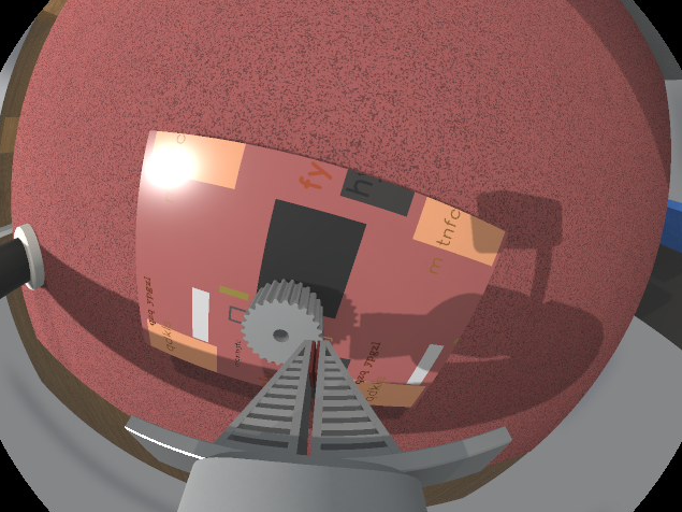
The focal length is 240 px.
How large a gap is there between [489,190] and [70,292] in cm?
42.5

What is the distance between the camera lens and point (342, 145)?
0.132 m

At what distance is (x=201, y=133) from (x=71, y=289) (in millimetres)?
248

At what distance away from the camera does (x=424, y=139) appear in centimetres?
13.2

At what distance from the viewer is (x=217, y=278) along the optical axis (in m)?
0.124

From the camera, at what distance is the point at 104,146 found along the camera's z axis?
0.113m

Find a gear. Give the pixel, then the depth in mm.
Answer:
(283, 317), 107 mm

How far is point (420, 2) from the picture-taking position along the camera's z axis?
9.7 centimetres

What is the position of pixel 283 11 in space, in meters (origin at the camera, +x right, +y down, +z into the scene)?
(-0.039, -0.163, 0.098)

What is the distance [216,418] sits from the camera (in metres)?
0.203

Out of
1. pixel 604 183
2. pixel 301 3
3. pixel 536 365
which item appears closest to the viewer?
pixel 301 3

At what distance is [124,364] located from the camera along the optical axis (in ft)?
0.584

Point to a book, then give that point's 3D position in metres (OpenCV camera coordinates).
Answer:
(313,235), at (-0.014, -0.010, 0.120)

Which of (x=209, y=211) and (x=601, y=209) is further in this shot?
(x=601, y=209)

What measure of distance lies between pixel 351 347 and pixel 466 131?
16.0 centimetres

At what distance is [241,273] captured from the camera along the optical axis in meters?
0.124

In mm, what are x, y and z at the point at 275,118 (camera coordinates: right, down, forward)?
(-39, -81, 124)

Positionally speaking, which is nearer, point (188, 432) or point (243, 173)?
point (243, 173)

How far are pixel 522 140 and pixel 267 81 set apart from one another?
18.4cm
